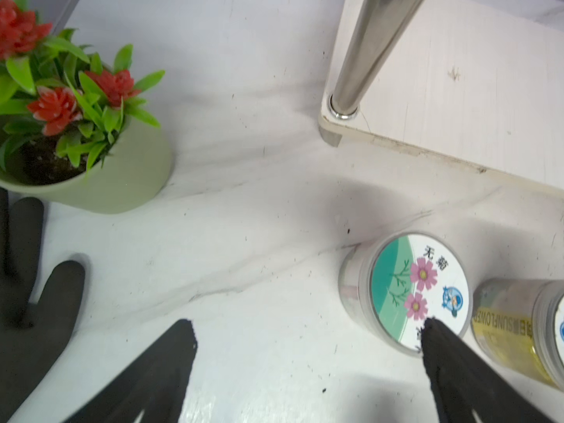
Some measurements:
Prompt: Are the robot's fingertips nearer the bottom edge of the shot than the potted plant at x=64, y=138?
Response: Yes.

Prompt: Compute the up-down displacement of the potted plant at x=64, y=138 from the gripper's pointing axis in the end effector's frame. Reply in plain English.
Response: Offset is 3.8cm up.

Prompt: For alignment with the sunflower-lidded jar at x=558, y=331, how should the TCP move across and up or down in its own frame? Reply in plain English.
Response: Move 18.6cm right and 9.3cm down.

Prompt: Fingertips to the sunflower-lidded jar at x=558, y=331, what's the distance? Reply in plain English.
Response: Roughly 21.9cm.

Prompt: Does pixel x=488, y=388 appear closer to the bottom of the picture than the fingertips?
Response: Yes.

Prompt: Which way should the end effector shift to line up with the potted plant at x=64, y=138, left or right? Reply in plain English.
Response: left

